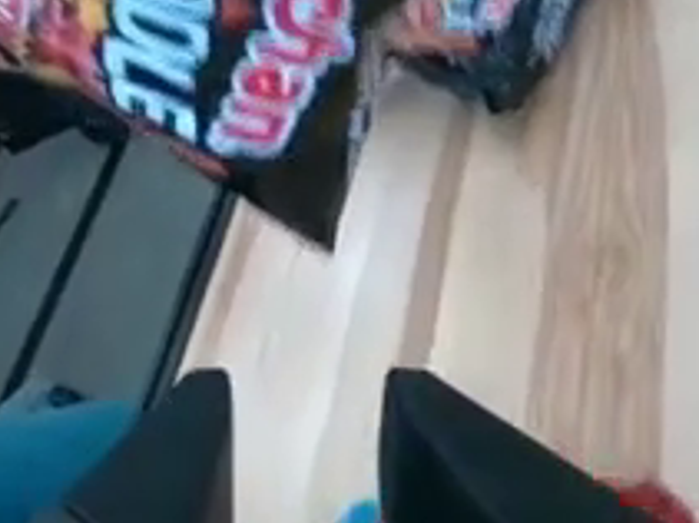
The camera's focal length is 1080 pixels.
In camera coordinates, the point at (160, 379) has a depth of 0.502m.
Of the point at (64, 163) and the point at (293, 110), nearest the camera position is the point at (293, 110).
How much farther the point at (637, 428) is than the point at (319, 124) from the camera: 0.134m.
